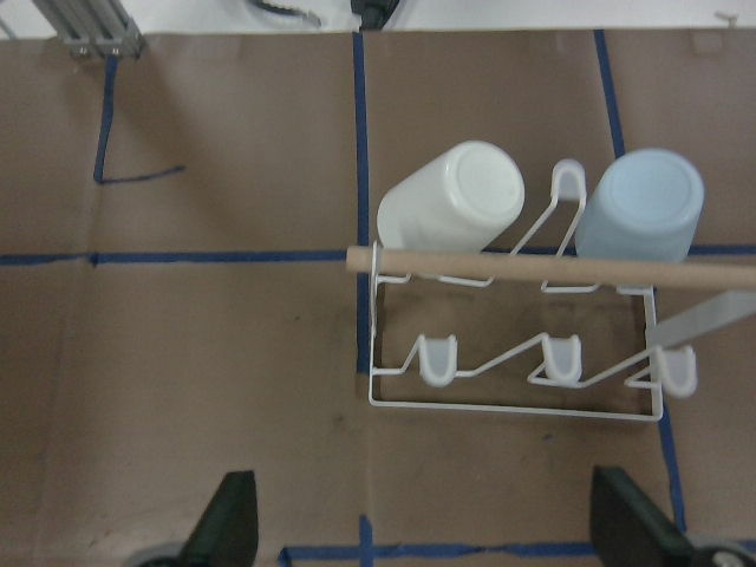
Prompt: Before grasping the light-blue cup, does the gripper need to go left? Answer yes or no.
Response: no

Prompt: need the TCP aimed at the light-blue cup, camera frame up or down?
Response: up

Prompt: The light-blue cup: how far in front of the fingers, along the direction the hand points? (in cm)
Response: 16.7 cm

